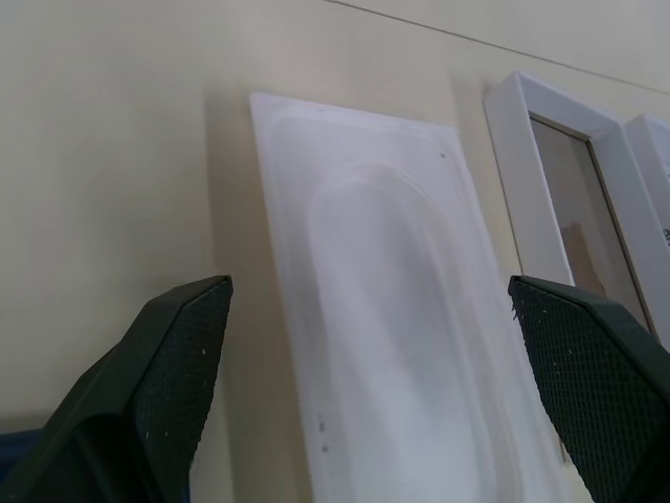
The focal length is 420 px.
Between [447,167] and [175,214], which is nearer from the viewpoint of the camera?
[175,214]

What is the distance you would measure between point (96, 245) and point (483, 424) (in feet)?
0.41

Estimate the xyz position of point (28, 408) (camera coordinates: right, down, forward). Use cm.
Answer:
(-6.0, 2.9, 7.9)

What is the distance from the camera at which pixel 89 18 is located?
0.12m

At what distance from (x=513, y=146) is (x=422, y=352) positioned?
0.11 metres

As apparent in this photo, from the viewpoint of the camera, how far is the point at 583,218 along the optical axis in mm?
211

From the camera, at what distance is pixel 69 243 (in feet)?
0.31

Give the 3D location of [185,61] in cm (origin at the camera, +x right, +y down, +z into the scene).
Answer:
(-4.7, -6.1, 12.7)

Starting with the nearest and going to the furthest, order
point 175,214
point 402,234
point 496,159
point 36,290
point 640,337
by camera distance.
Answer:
point 640,337, point 36,290, point 175,214, point 402,234, point 496,159

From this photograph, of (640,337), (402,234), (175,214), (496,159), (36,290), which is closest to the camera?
(640,337)

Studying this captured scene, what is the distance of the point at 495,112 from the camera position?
0.20m

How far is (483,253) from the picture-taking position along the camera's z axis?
16.2 cm

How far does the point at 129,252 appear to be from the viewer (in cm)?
9.9

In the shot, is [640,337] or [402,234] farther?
[402,234]

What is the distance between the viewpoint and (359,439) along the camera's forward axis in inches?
4.36

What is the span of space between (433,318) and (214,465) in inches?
3.19

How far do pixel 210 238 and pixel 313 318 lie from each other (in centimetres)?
3.5

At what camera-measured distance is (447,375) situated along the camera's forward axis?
13.4cm

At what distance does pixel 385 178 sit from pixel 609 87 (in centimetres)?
24.8

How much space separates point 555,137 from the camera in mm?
226

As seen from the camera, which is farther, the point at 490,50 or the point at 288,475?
the point at 490,50

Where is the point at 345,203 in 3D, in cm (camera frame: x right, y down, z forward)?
(0.3, -1.7, 13.7)

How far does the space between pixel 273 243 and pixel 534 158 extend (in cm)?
13.1
